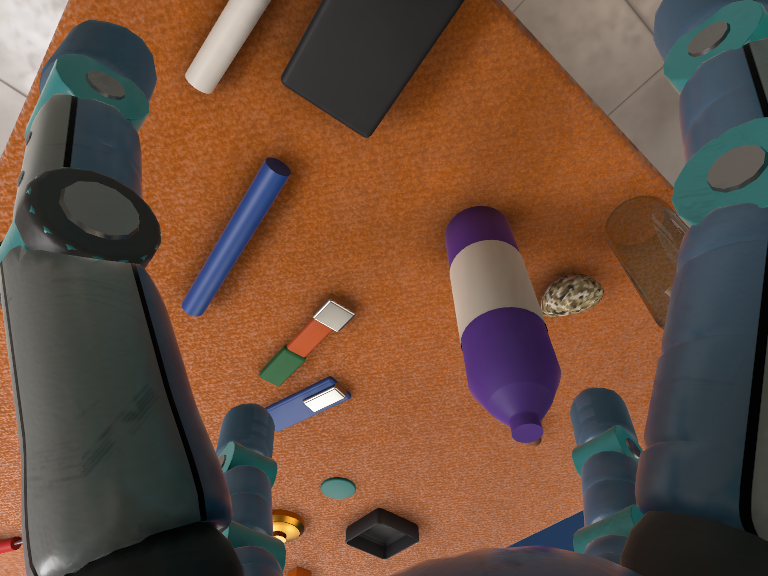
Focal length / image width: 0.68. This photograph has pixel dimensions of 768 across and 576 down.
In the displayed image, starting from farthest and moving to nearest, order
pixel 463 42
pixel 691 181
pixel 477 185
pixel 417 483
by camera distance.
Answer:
pixel 417 483, pixel 477 185, pixel 463 42, pixel 691 181

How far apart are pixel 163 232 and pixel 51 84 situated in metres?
0.545

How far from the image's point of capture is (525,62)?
0.471 meters

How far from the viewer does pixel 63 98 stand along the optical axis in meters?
0.073

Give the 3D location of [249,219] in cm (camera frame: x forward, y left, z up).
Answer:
(54.0, 13.8, 7.0)

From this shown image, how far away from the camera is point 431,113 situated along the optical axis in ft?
1.638

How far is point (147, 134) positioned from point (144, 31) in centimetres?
9.5

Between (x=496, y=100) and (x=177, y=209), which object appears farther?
(x=177, y=209)

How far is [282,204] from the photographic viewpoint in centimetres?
56.0

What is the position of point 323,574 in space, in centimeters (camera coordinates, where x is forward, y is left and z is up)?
(109.1, 12.5, -59.4)

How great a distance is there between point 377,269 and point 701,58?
0.540m

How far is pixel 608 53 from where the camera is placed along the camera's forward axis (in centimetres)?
116.0

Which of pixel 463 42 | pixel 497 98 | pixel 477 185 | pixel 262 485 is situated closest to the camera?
pixel 262 485

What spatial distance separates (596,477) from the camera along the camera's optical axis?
0.124 meters

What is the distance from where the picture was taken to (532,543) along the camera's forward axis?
6.281ft

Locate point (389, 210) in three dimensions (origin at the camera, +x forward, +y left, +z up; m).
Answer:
(0.564, -0.006, 0.083)

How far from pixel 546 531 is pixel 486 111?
1.812 metres

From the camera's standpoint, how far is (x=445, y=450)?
0.826 meters

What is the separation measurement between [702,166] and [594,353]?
26.87 inches

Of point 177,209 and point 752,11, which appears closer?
point 752,11

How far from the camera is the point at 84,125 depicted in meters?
0.070

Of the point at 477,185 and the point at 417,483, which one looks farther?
the point at 417,483

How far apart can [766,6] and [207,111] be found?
1.625ft
